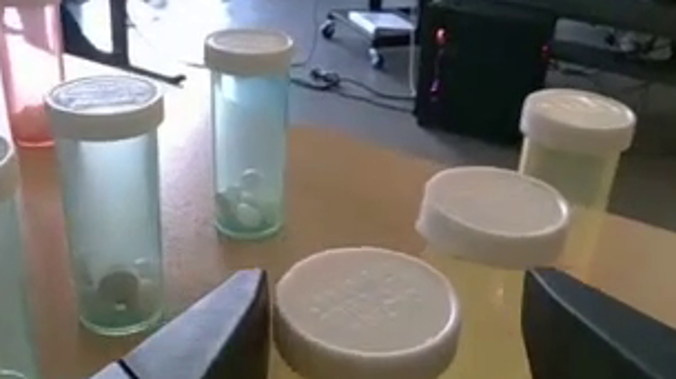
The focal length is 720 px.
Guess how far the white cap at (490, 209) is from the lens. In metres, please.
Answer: Approximately 0.129 metres.
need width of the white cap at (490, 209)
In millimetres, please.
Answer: It measures about 26 millimetres.
